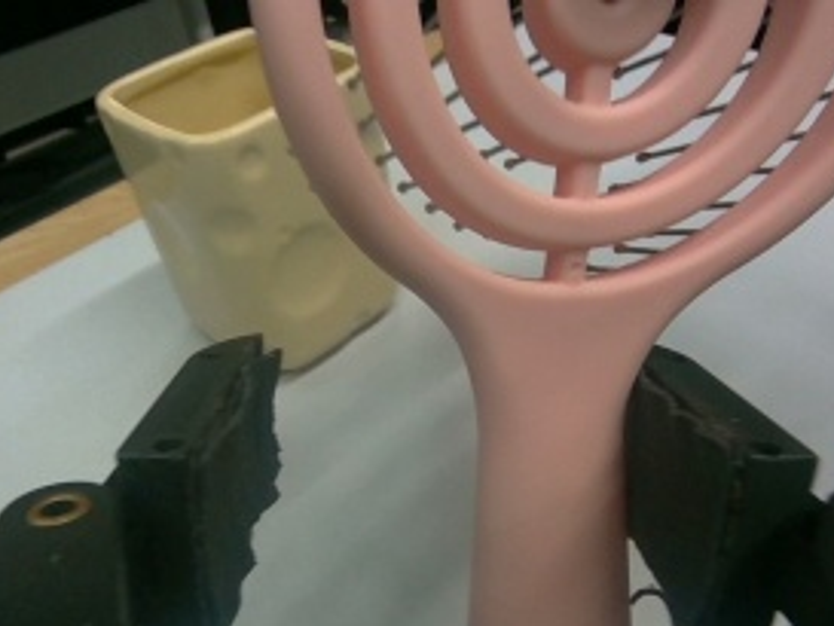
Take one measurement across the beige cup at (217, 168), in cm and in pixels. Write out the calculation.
Actual span ≈ 13.2 cm
Opposite edges: (159, 64), (323, 357)
Span in pixels = sqrt((323 - 159)^2 + (357 - 64)^2) = 336 px
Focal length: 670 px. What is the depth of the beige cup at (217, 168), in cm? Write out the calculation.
Distance = focal length * actual span / span in pixels = 670 * 13.2 / 336 = 26.3 cm
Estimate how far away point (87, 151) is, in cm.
191.9
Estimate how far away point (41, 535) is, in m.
0.065
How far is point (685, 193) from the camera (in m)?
0.080
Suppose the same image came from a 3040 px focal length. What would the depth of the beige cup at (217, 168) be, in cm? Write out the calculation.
Distance = focal length * actual span / span in pixels = 3040 * 13.2 / 336 = 119.4 cm
